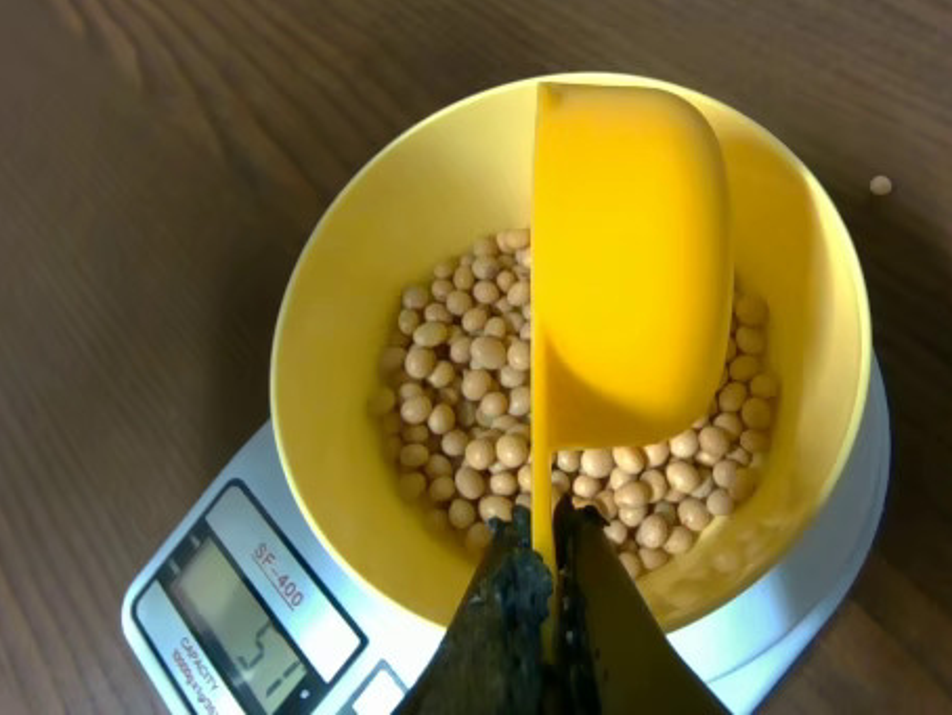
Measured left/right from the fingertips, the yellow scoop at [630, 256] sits 1.4 centimeters to the right.
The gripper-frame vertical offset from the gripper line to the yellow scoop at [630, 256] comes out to 4.2 centimeters up.
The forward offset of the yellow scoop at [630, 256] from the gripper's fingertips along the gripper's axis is 1.6 centimeters.
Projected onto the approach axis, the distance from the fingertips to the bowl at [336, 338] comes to 7.5 centimeters.
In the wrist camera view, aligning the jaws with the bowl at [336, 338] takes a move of 4.6 centimeters to the left and 0.3 centimeters up.
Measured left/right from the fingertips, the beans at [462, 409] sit 1.7 centimeters to the left.
